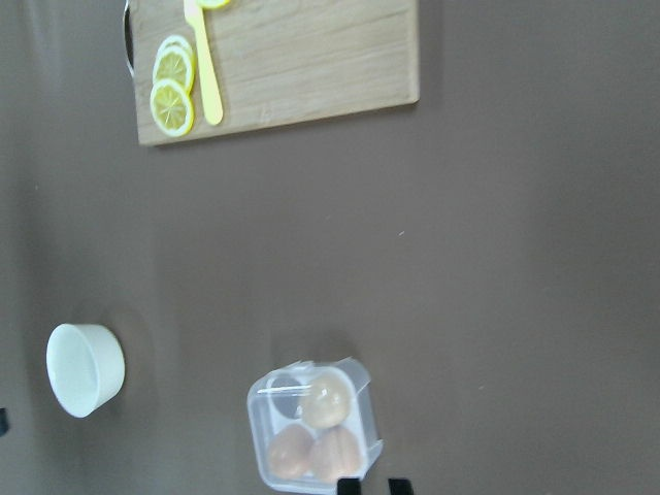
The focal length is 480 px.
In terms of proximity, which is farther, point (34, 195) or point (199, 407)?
point (34, 195)

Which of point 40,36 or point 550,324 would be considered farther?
point 40,36

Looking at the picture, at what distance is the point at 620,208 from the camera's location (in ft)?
1.046

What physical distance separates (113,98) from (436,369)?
50.1cm

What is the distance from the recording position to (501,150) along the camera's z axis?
1.173ft

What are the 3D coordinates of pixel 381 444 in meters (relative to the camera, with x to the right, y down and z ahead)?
(0.044, 0.174, 0.417)

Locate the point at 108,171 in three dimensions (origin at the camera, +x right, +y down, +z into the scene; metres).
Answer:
(-0.283, -0.095, 0.607)

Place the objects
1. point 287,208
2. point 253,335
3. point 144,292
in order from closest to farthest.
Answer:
point 287,208, point 253,335, point 144,292

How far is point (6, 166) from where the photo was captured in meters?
0.742

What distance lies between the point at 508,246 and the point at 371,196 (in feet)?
0.399

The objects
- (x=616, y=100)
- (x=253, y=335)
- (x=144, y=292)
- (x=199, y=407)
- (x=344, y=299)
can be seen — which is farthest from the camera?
(x=144, y=292)

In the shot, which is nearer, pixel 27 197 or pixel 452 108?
pixel 452 108

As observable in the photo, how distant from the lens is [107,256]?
61.8 cm

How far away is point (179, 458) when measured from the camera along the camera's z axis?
1.842 ft

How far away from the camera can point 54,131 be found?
66.9 centimetres

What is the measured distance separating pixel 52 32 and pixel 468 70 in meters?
0.595

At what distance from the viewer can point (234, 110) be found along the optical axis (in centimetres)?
46.7

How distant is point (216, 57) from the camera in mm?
476

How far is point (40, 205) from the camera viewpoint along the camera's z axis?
696 millimetres

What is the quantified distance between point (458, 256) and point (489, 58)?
15.2 centimetres

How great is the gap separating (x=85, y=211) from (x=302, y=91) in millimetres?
382

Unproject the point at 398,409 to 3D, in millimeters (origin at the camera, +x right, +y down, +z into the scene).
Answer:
(58, 141, 409)

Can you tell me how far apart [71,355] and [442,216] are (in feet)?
1.689
